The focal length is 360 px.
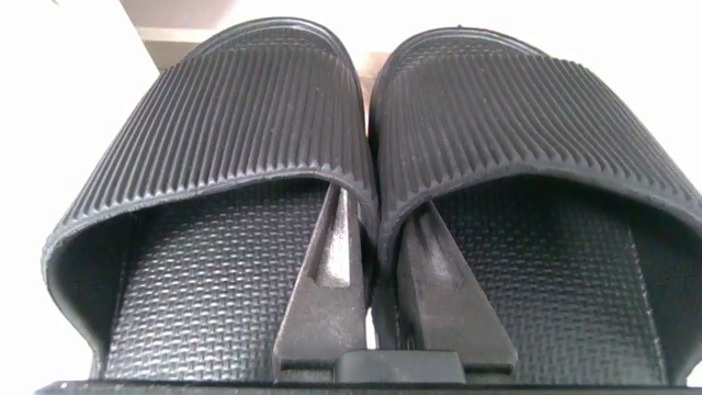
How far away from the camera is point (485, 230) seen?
0.164 metres

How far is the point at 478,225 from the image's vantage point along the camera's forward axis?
164mm

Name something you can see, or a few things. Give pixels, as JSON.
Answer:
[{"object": "black slippers", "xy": [252, 143]}]
